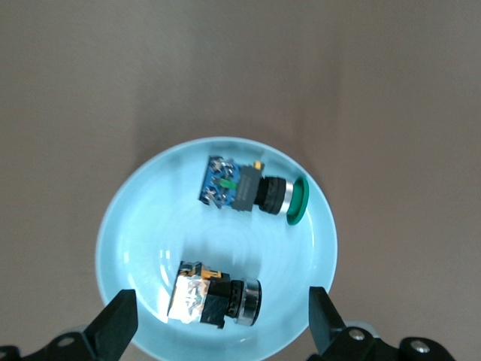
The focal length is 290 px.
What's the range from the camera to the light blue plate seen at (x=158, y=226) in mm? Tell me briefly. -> About 230 millimeters from the camera.
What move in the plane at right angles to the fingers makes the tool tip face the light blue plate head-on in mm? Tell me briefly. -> You'd go 57 millimeters left and 23 millimeters up.
